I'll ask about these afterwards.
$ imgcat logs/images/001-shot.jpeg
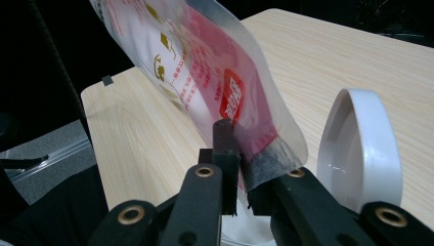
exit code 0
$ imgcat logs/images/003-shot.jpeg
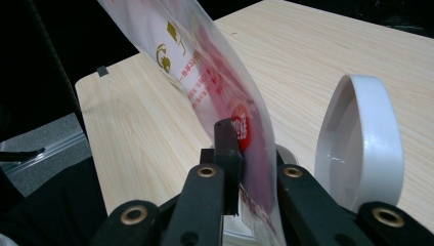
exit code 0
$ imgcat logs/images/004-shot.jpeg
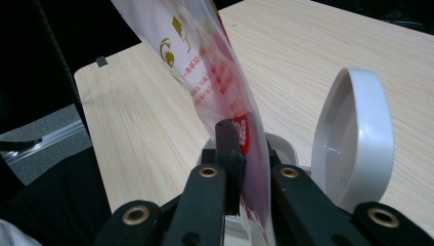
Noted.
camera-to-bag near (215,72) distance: 10.3 cm
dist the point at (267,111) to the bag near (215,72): 24.5 cm
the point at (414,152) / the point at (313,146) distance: 19.2 cm
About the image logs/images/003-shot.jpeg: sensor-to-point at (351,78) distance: 10.3 cm
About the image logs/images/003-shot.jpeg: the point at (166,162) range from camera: 30.7 cm
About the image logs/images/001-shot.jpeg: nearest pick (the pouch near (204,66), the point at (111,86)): the pouch near (204,66)
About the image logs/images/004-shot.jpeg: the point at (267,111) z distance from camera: 33.6 cm
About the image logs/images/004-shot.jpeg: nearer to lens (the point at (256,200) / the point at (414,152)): the point at (256,200)
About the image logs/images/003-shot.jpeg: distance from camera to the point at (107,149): 34.2 cm
